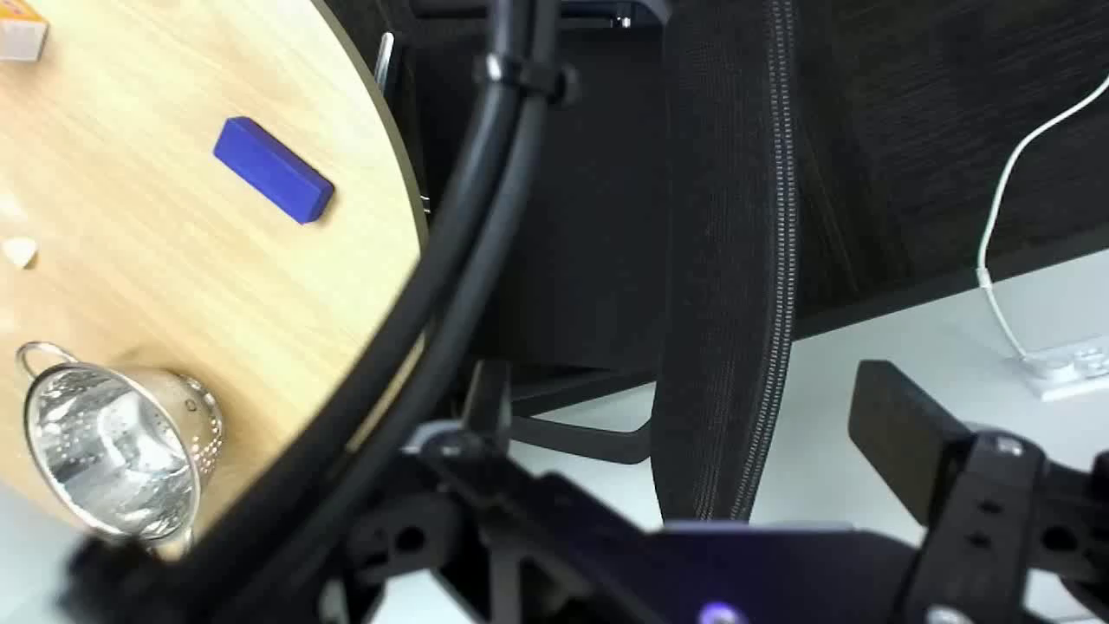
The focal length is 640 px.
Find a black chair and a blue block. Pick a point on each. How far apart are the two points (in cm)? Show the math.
Black chair: pixel (614, 217), depth ~ 88.6 cm
Blue block: pixel (273, 169), depth ~ 66.8 cm
Difference in the image plane ~ 37.8 cm
Depth difference = 88.6 - 66.8 = 21.8 cm
Distance = sqrt(difference in the image plane**2 + depth difference**2) = sqrt(37.8**2 + 21.8**2) = 43.6 cm
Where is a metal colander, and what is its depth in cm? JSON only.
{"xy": [121, 447], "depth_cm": 81.8}
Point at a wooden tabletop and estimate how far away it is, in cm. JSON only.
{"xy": [259, 285], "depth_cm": 75.3}
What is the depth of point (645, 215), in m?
0.877
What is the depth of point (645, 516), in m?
0.938
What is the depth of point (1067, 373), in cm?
86.7
